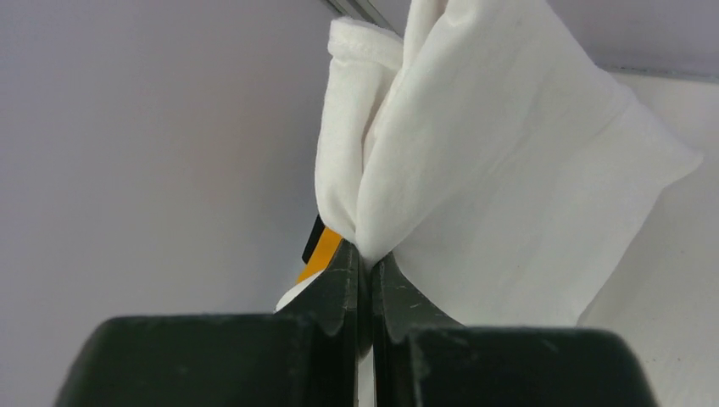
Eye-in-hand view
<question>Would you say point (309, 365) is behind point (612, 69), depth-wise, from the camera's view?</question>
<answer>No.</answer>
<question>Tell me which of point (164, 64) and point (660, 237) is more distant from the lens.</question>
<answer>point (164, 64)</answer>
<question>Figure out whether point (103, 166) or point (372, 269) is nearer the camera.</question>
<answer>point (372, 269)</answer>
